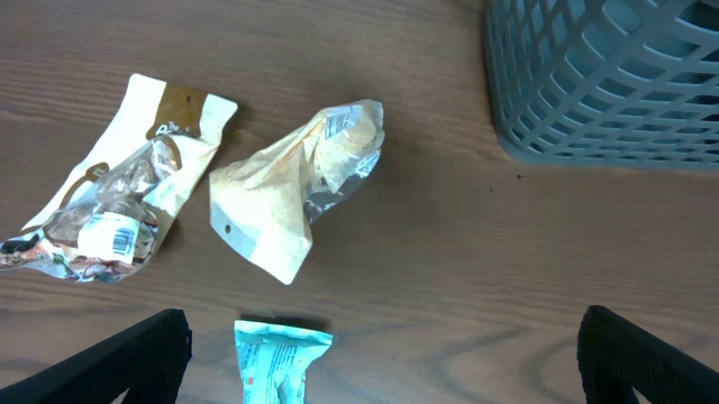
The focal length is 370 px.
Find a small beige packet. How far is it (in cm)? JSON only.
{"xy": [273, 191], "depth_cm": 31.5}
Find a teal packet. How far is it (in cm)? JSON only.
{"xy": [278, 348], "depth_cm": 29.2}
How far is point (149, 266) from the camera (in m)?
0.343
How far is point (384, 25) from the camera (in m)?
0.461
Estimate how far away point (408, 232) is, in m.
0.376
